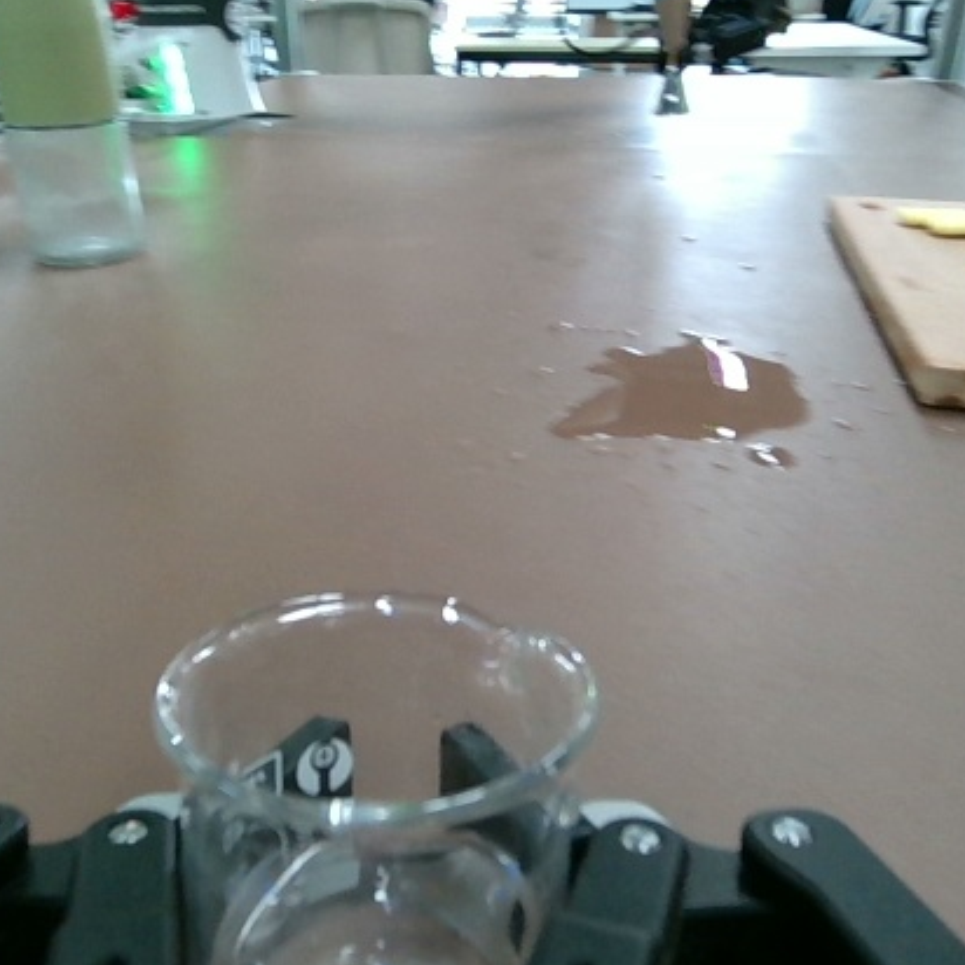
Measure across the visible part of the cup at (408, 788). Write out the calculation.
Real span ≈ 4.7 cm
Endpoints: (188, 788), (567, 788)
Span in pixels = 567 - 188 = 379 px
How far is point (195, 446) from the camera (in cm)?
33.7
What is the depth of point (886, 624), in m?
0.24
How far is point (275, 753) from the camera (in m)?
0.14
